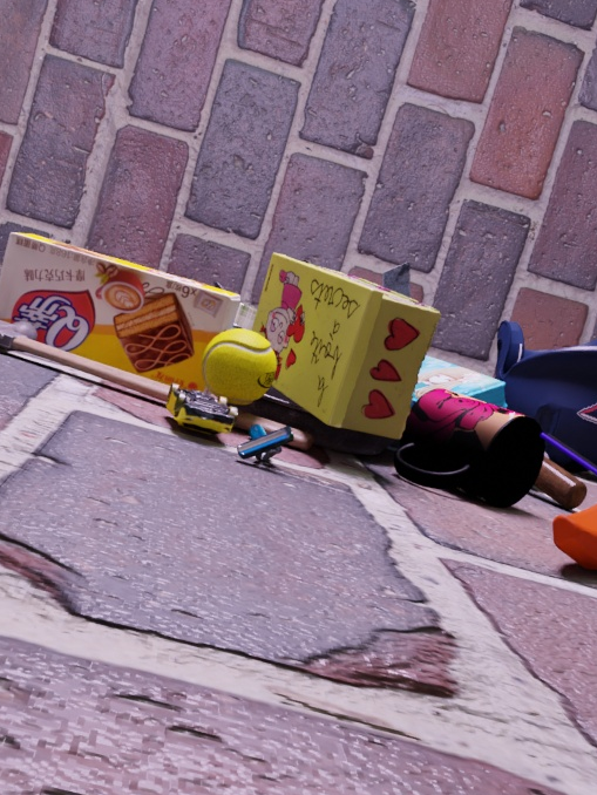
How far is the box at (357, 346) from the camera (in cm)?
96.9
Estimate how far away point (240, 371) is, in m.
0.898
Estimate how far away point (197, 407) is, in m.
0.833
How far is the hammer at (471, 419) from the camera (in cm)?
113.9
